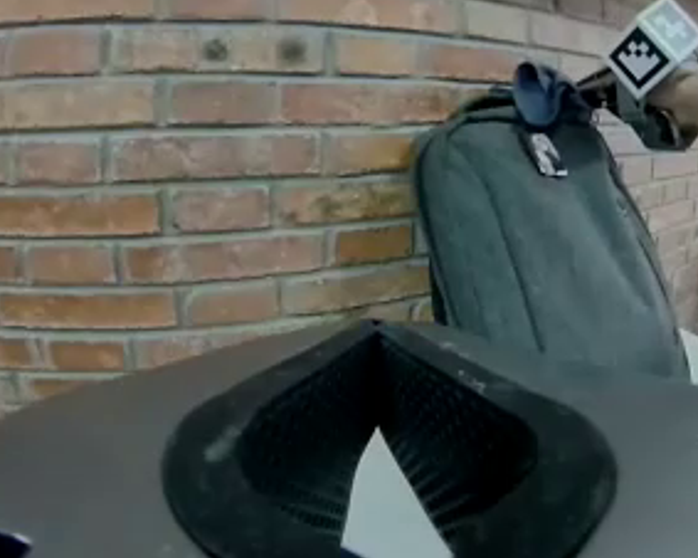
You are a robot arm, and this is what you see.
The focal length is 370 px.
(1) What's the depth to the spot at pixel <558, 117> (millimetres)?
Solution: 404 millimetres
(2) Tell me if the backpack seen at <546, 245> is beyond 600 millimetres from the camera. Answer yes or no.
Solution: no
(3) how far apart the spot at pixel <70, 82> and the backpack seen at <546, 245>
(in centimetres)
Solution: 51.0 centimetres
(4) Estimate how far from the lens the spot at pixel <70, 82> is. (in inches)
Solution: 11.9 inches
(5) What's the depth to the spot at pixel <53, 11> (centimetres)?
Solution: 26.1 centimetres
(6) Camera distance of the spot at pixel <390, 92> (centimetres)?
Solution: 39.9 centimetres
